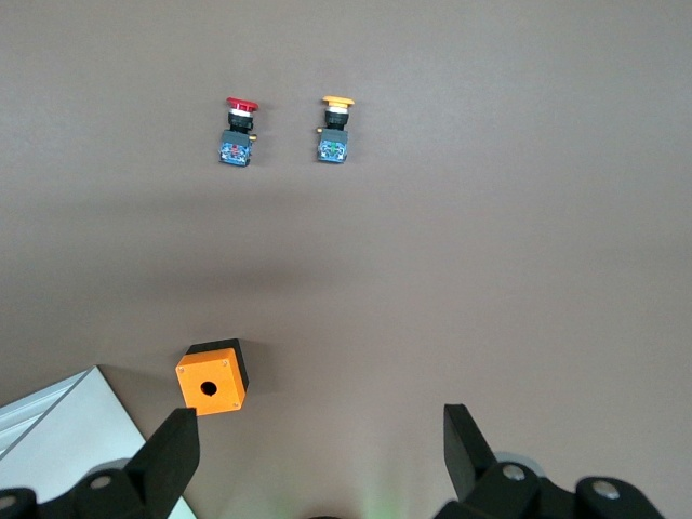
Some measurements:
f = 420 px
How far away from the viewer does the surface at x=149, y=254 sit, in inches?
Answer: 22 in
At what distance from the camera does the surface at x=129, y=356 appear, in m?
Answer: 0.60 m
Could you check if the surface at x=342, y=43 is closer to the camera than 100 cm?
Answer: yes
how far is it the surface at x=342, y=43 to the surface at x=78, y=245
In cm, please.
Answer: 43 cm
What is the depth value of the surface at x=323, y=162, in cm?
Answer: 54 cm
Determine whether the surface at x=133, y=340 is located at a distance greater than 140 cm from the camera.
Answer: no
